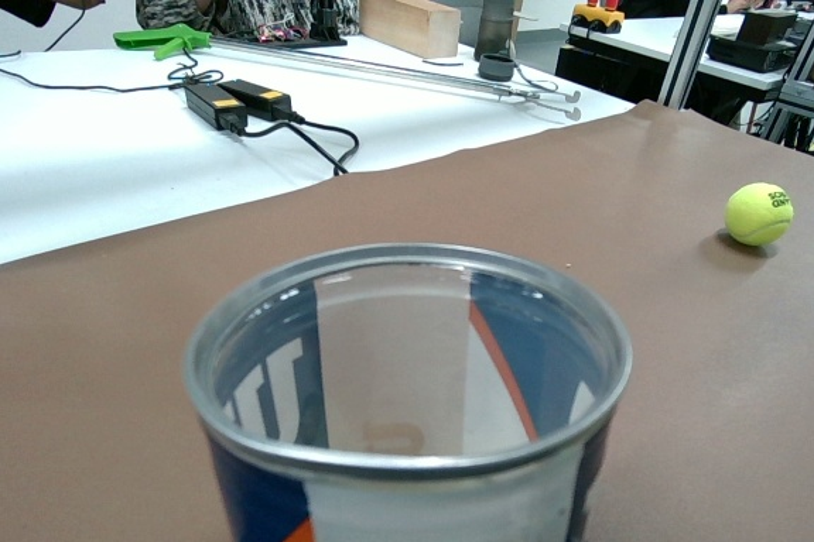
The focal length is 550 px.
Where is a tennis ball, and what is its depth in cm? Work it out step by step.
Pixel: (758, 208)
Opposite edges: (759, 182), (759, 244)
Span in the image = 244 − 182 = 62 px
True span ≈ 6.8 cm
Depth = focal length × true span ÷ span in the image = 550 × 6.8 ÷ 62 = 60.3 cm
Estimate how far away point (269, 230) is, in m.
0.521
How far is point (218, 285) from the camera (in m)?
0.447
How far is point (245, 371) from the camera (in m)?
0.127
